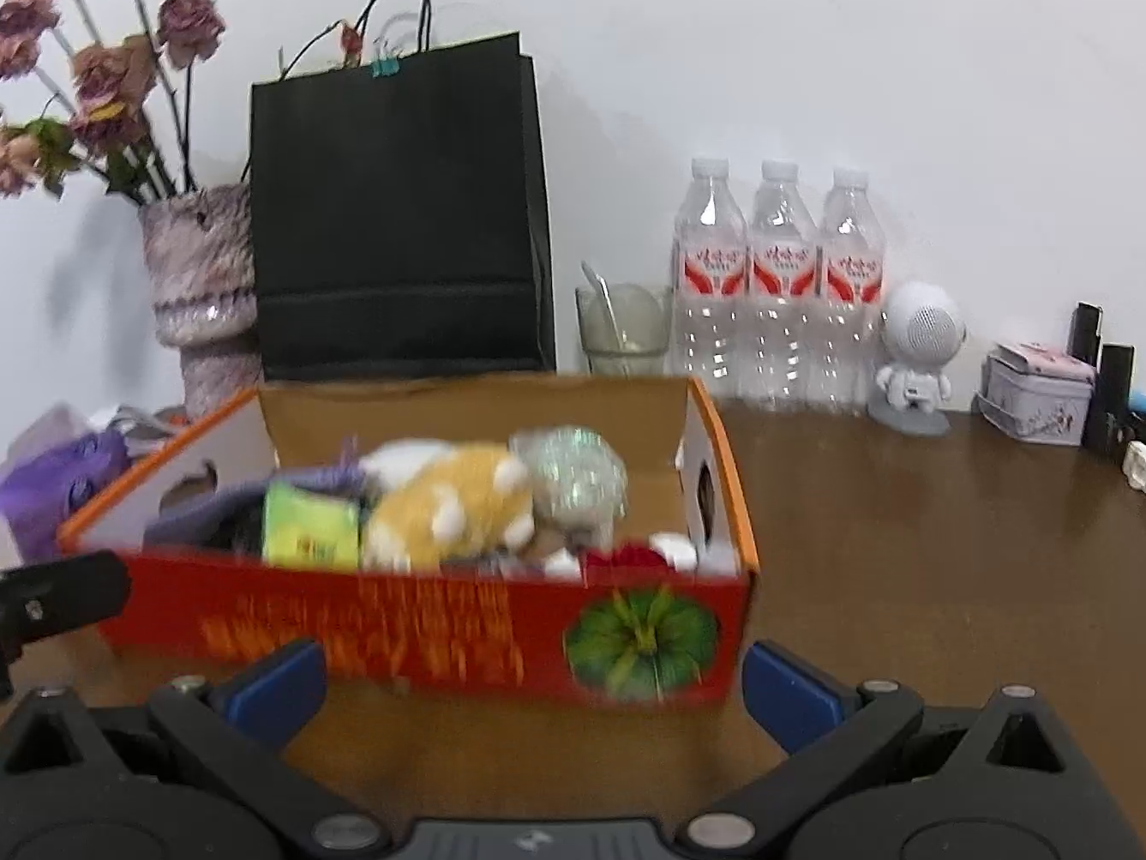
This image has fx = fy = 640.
Question: depth from camera for the green packet @ column 308, row 532
A rough figure will do.
Answer: 11 inches

Question: What would the yellow plush toy @ column 470, row 500 measure tip to tip? A rough figure will do.
Answer: 4 inches

Question: For the yellow plush toy @ column 470, row 500 and the red cardboard box @ column 441, row 632, whose distance to the camera is larger?
Answer: The yellow plush toy

